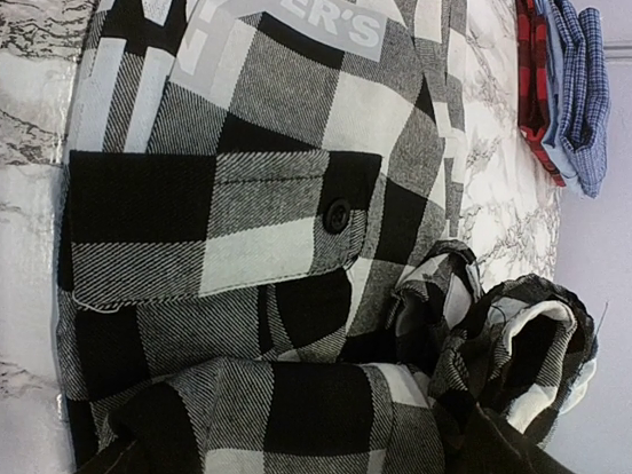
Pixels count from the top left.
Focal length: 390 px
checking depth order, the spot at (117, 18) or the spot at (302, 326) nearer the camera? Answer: spot at (117, 18)
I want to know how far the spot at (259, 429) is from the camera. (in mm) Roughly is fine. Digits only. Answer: 105
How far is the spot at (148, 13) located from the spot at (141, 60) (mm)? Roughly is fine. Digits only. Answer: 16
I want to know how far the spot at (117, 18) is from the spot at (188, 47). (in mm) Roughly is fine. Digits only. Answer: 25
